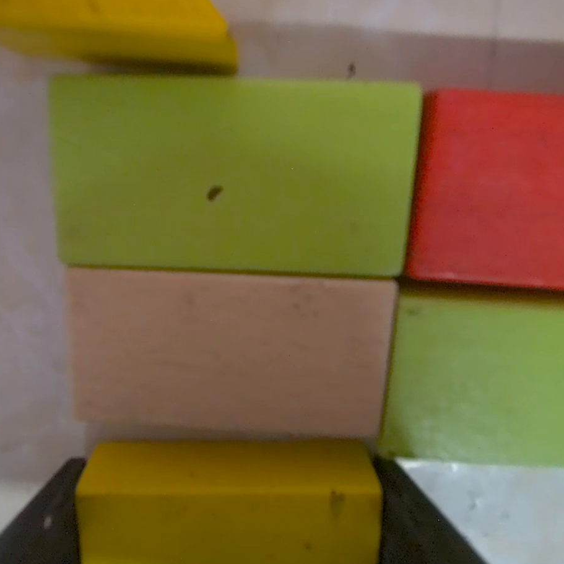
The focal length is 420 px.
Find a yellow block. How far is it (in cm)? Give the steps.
Location: (218, 527)
Endpoints: (79, 530), (380, 528)
Apparent span = √((380 - 79)² + (530 - 528)²) = 301 px
Physical span ≈ 5.7 cm
Distance = focal length · physical span / apparent span = 420 · 5.7 / 301 = 8.0 cm
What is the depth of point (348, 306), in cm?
7.4
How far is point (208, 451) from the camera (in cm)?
8.4
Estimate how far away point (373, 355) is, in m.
0.075
